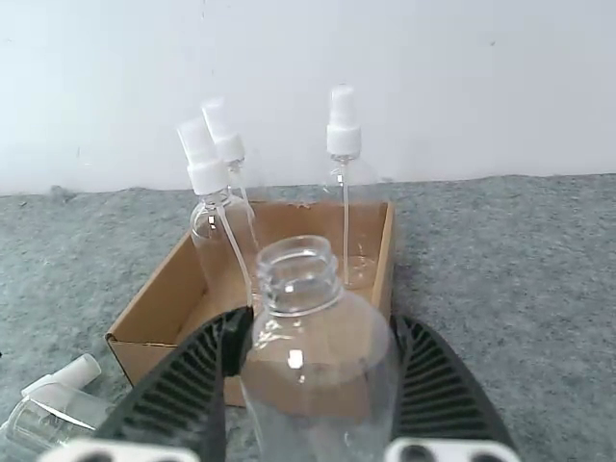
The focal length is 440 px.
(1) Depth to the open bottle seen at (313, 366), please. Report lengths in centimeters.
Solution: 10.8 centimeters.
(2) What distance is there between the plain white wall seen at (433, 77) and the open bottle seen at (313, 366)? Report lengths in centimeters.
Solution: Roughly 34.3 centimeters.
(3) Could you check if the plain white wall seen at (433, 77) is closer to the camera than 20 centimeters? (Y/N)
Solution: N
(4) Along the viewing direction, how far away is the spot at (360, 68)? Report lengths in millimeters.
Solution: Roughly 393 millimeters.
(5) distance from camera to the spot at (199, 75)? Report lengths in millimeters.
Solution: The camera is 427 millimeters from the spot at (199, 75).
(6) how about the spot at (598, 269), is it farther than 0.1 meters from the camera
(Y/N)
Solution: Y
